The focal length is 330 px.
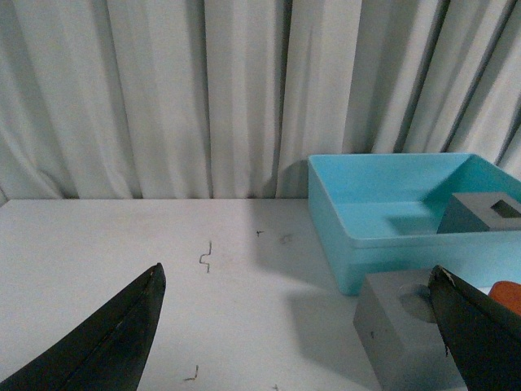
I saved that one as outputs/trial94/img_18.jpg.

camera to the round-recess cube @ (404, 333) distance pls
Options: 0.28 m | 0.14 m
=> 0.28 m
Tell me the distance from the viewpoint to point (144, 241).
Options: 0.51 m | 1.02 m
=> 0.51 m
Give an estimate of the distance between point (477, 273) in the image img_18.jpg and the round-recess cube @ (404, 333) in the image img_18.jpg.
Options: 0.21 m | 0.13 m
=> 0.21 m
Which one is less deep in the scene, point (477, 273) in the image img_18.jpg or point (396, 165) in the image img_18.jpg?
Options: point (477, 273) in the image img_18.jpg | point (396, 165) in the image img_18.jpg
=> point (477, 273) in the image img_18.jpg
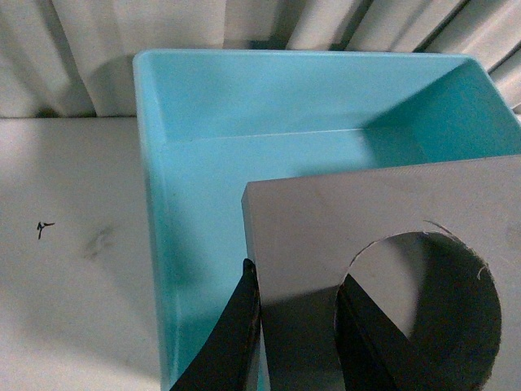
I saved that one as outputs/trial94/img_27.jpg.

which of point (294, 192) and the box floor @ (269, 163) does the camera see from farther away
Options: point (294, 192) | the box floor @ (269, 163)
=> the box floor @ (269, 163)
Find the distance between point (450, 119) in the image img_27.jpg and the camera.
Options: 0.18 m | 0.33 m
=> 0.33 m
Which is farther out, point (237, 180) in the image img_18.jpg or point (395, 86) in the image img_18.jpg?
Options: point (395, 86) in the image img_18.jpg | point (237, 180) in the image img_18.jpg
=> point (237, 180) in the image img_18.jpg
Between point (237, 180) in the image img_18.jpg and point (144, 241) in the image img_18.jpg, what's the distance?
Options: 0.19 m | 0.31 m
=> 0.19 m
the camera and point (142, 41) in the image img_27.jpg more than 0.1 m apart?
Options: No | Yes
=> Yes
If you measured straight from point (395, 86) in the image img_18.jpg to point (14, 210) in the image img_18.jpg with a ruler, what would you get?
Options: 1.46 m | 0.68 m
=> 0.68 m
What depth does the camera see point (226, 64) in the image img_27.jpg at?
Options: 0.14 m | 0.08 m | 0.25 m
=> 0.25 m
